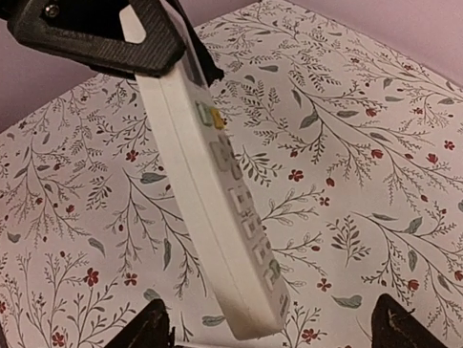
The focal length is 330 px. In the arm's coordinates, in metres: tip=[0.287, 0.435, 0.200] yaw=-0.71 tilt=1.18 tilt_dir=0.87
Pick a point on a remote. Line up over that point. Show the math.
Remote: pixel (215, 206)
Spot straight below the gripper: (271, 324)
Offset right in the picture: about -0.018 m
Offset up in the picture: about 0.036 m
Picture right, in the arm's axes = (cos(yaw), sin(yaw)) = (cos(-0.71), sin(-0.71)) = (0.758, -0.652)
Picture up, in the arm's axes = (-sin(yaw), cos(yaw)) = (0.652, 0.758)
Move = offset right * picture right + offset up * picture up = -0.018 * (0.758, -0.652) + 0.036 * (0.652, 0.758) = (0.010, 0.039) m
Goal = tip + move = (0.287, 0.435) + (0.010, 0.039) = (0.297, 0.474) m
Length of the move = sqrt(0.010^2 + 0.039^2) = 0.040 m
Lined up already (within 0.02 m)? 0.040 >= 0.02, so no
